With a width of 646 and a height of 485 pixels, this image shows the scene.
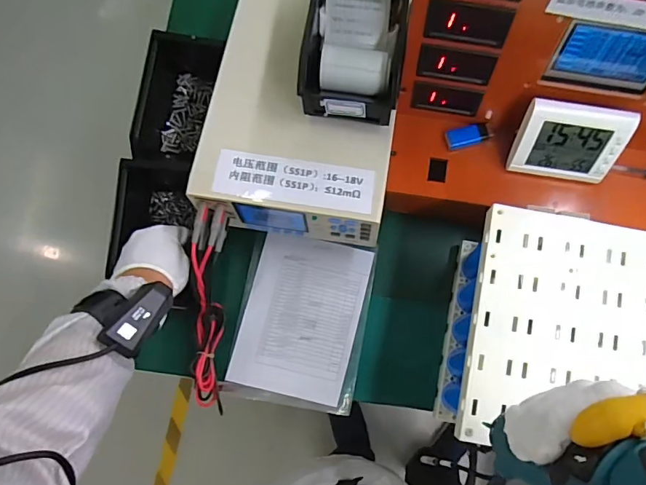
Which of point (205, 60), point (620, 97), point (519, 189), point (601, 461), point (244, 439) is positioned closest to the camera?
point (601, 461)

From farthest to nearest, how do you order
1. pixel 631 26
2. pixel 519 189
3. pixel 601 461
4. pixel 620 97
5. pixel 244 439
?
pixel 244 439 → pixel 519 189 → pixel 620 97 → pixel 631 26 → pixel 601 461

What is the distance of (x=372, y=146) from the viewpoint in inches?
20.50

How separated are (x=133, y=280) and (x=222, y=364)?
17.3 centimetres

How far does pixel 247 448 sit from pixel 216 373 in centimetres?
74.2

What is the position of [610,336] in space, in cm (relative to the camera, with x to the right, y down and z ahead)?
(28.1, 9.2, 39.6)

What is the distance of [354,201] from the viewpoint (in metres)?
0.492

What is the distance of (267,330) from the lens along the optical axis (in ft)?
1.927

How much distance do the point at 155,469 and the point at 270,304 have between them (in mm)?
972

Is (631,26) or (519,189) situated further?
(519,189)

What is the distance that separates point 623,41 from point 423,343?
0.393 meters

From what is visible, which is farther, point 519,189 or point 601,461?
point 519,189

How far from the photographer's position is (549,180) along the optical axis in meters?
0.530

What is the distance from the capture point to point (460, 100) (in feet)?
1.694

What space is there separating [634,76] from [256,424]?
1144 mm

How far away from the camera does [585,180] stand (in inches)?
19.80

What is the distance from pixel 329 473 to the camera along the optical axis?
59.1 centimetres

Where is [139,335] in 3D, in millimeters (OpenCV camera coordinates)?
(-161, 85, 407)

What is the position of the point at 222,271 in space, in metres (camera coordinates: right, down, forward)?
(-0.134, 0.043, 0.625)

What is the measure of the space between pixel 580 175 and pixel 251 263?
429 millimetres

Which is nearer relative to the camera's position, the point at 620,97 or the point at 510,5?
the point at 510,5

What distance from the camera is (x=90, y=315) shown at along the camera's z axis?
42.8 centimetres

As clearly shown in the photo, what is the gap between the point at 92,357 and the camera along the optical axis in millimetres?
387
